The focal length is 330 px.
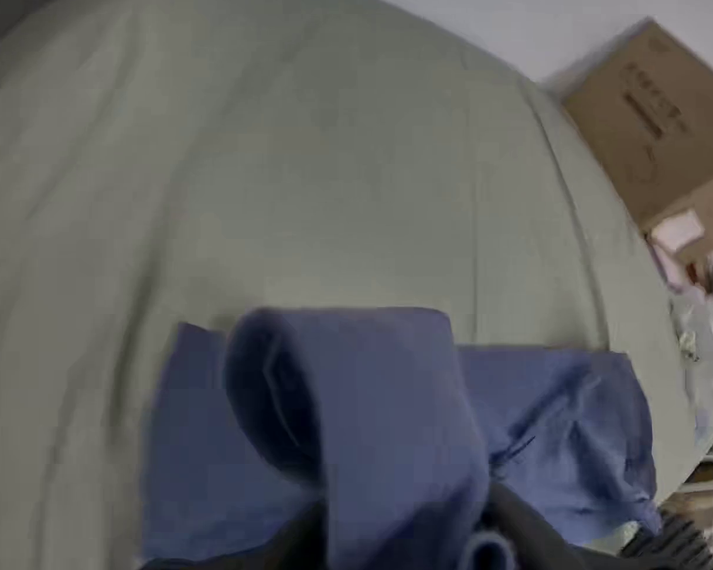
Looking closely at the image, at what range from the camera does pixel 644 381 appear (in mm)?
343

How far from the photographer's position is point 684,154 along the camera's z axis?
52.2 cm

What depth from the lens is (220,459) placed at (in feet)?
0.493

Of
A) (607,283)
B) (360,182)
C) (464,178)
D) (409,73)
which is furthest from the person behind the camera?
(409,73)

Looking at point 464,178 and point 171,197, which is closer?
point 171,197

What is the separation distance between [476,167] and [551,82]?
904 millimetres

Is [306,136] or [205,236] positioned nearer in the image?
[205,236]

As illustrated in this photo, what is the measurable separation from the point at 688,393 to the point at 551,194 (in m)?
0.514

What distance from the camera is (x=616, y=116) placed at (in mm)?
721

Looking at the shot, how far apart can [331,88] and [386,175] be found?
146 millimetres

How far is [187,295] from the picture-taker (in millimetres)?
191

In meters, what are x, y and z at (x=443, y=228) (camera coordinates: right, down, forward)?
(0.081, -0.054, 0.303)

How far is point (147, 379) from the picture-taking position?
0.161m

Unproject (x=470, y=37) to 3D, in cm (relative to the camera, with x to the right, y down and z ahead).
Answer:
(29.6, -74.8, 77.8)

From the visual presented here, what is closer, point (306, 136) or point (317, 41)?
point (306, 136)

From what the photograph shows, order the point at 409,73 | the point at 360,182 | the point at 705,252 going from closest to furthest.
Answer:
the point at 360,182 → the point at 409,73 → the point at 705,252

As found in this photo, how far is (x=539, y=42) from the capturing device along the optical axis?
0.757 m

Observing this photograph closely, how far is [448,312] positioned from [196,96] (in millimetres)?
309

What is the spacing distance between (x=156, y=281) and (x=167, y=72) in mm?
248

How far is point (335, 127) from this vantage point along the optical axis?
1.039 ft

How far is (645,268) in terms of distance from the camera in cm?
53.8

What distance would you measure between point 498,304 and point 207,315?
0.238 m

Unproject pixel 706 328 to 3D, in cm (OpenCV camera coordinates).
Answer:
(88.3, 8.8, 51.7)
